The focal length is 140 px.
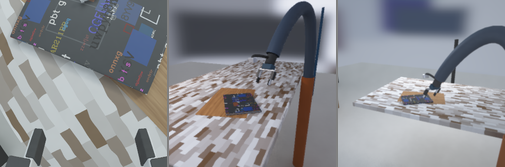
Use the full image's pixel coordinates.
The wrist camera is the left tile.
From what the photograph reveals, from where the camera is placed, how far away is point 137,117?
0.176m

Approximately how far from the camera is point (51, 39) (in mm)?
174

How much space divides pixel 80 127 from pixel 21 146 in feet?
3.834

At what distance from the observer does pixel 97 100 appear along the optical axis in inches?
7.15

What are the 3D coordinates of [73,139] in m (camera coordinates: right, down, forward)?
(-0.015, 0.082, 0.191)

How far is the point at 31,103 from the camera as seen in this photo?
19.6 centimetres

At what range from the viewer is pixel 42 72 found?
190mm

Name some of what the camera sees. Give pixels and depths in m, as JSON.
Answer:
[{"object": "book", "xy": [100, 25], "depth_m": 0.163}]

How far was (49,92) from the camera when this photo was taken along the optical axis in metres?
0.190

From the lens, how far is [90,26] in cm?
16.5

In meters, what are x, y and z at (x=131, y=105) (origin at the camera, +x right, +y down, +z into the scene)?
(0.063, 0.029, 0.176)

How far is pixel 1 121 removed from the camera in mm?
1091
